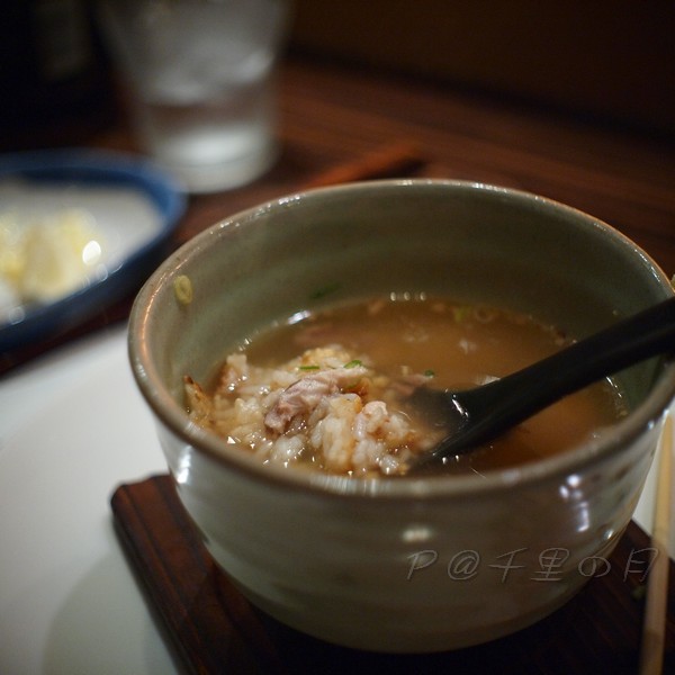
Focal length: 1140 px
The physical length of the soup broth @ (371, 379) comes to roughly 0.10 m.
The 3D distance between the chopstick @ (660, 564) and the soup broth @ (371, 379) comes to 0.08 m.
